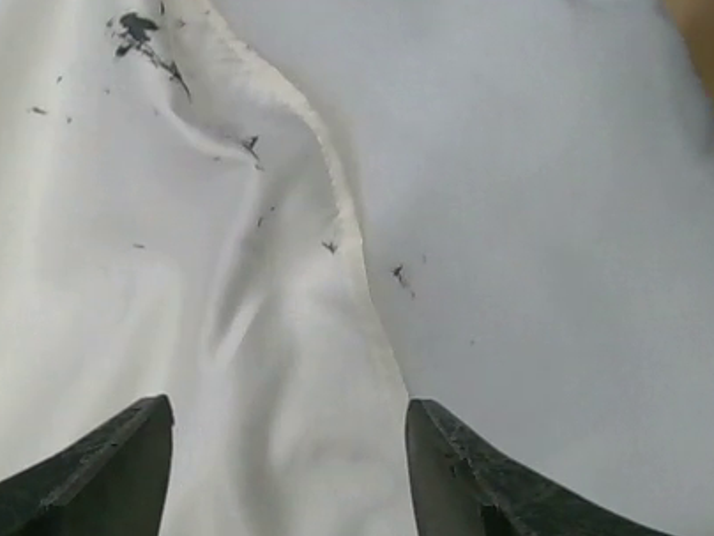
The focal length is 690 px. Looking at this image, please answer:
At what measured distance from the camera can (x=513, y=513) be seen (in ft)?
0.268

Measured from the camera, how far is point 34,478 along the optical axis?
0.308 ft

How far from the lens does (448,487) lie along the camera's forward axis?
105 millimetres

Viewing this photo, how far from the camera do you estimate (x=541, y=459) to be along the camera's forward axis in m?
0.244

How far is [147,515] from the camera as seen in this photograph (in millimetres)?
123

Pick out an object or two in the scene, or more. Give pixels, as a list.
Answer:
- pillowcase (45,273)
- pillow (575,200)

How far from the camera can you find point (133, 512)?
4.45 inches

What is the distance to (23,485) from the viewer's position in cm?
9.1

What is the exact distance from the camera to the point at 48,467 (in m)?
0.098
